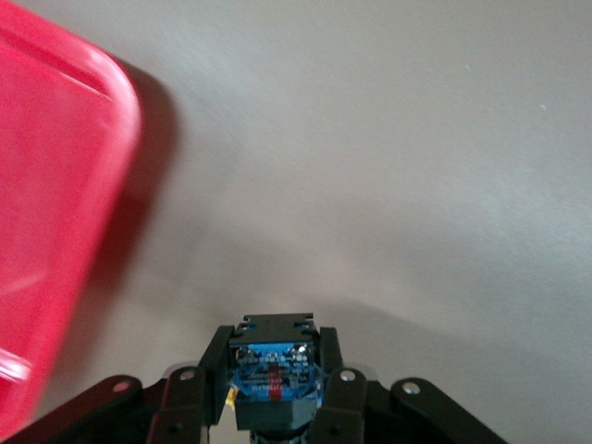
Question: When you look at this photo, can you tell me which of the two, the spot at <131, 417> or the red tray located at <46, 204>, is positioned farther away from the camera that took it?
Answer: red tray located at <46, 204>

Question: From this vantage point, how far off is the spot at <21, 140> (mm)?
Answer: 227

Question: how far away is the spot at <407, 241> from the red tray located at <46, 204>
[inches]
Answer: 9

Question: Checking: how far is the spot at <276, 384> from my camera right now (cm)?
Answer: 14

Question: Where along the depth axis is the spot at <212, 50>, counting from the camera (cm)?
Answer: 21

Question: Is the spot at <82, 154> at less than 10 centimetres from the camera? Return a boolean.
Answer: false

